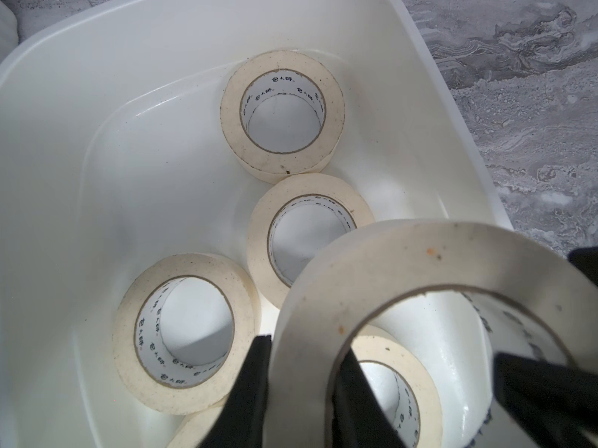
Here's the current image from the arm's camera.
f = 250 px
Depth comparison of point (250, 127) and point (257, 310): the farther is point (250, 127).
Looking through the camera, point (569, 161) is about 26 centimetres away.
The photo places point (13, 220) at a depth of 18 centimetres.
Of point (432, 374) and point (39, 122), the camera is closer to point (39, 122).
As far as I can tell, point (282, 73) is 24 centimetres from the camera.
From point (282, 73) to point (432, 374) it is 30 centimetres.
